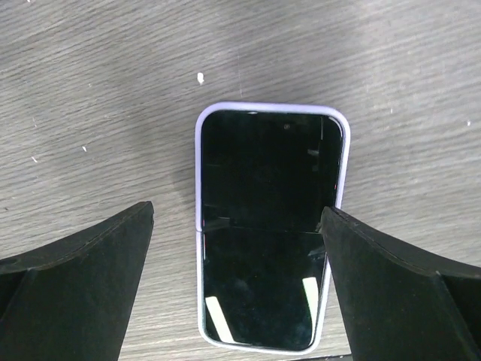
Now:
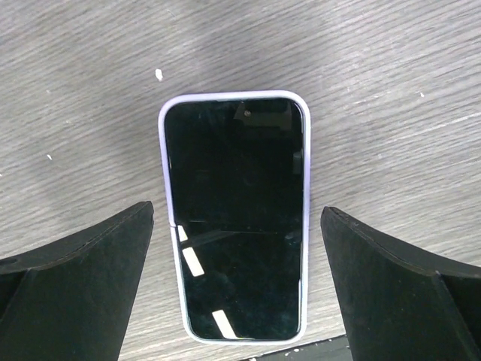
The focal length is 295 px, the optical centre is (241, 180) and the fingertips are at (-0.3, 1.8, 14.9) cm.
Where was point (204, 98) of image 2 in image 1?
[245, 108]
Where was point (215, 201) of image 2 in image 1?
[243, 209]
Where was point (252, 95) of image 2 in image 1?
[294, 108]
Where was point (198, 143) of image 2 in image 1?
[234, 150]
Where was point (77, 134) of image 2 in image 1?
[114, 130]
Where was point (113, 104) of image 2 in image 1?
[151, 103]
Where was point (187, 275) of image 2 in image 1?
[207, 278]
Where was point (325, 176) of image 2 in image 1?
[357, 195]
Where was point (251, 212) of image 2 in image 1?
[278, 223]
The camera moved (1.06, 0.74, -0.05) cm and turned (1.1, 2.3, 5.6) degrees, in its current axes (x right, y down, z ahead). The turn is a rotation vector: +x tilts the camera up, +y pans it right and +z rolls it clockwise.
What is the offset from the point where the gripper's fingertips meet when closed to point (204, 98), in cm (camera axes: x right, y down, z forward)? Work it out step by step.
Same point in image 1: (245, 108)
Lens distortion: small
Without the rotation = (245, 108) rotated by (-1.1, -2.3, -5.6) degrees = (226, 114)
Shift in x = 226 - 204 = 22 px
Pixels from centre = 226 - 241 = -15 px
Depth = (focal length · move right - pixels from centre · move ahead) / shift = (295 · 1.06 - (-15) · (-0.05)) / 22 = (312.7 - 0.75) / 22 = 311.95 / 22 = 14.2 cm
Right of the camera = (x - centre x) · depth / focal length = (204 - 241) · 14.2 / 295 = -1.8 cm
Down from the camera = (y - centre y) · depth / focal length = (98 - 180) · 14.2 / 295 = -3.9 cm
From the fingertips = (right, down, depth) - fingertips = (-1.8, -3.9, 14.2) - (-0.3, 1.8, 14.9) = (-1.5, -5.7, -0.7) cm
Would closing now pinch that exact spot? no
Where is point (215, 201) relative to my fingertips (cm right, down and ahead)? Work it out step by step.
Same point in image 1: (243, 209)
Lens distortion: small
Without the rotation = (243, 209) rotated by (-1.1, -2.3, -5.6) degrees = (234, 215)
Shift in x = 234 - 215 = 19 px
Pixels from centre = 234 - 241 = -7 px
Depth = (focal length · move right - pixels from centre · move ahead) / shift = (295 · 1.06 - (-7) · (-0.05)) / 19 = (312.7 - 0.35) / 19 = 312.35 / 19 = 16.4 cm
Right of the camera = (x - centre x) · depth / focal length = (215 - 241) · 16.4 / 295 = -1.4 cm
Down from the camera = (y - centre y) · depth / focal length = (201 - 180) · 16.4 / 295 = 1.2 cm
From the fingertips = (right, down, depth) - fingertips = (-1.4, 1.2, 16.4) - (-0.3, 1.8, 14.9) = (-1.1, -0.6, 1.5) cm
Would closing now pinch that exact spot? maybe
